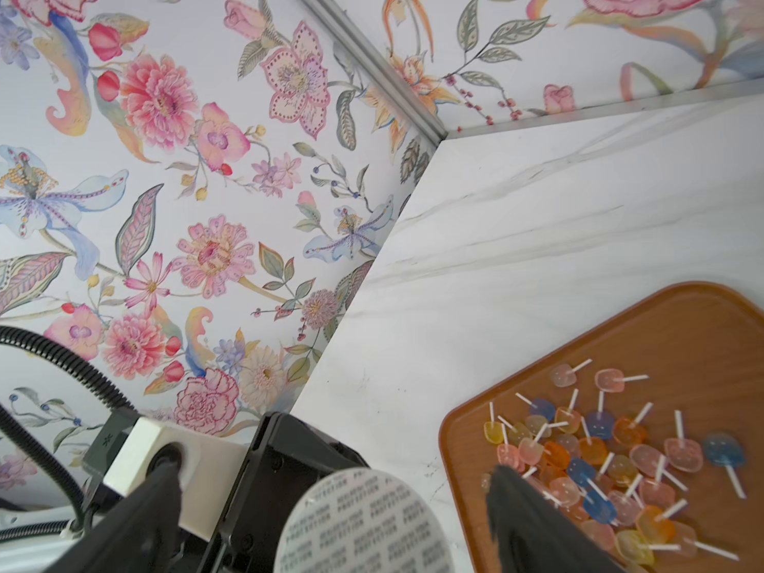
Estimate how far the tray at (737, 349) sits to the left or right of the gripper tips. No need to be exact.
12 inches right.
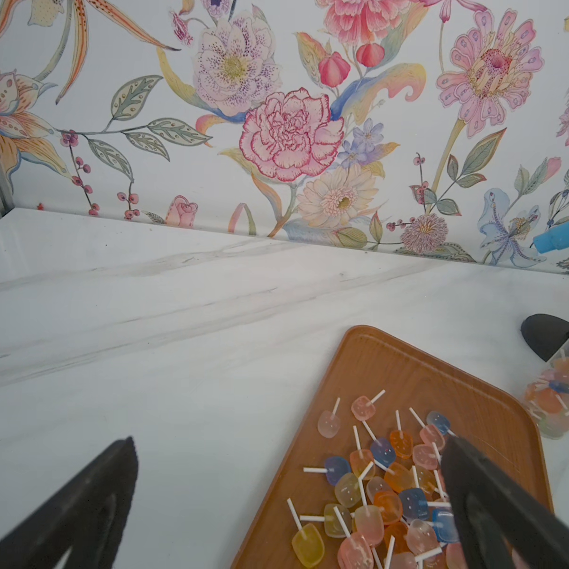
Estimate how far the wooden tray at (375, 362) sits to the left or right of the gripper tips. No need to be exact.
4 inches right.
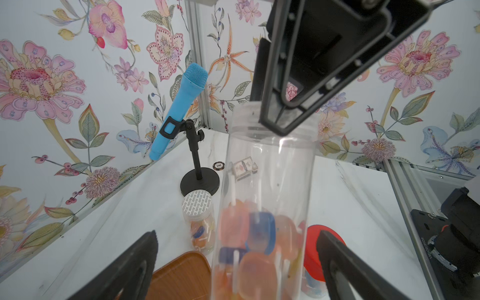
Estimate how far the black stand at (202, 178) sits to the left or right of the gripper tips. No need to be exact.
4 inches left.
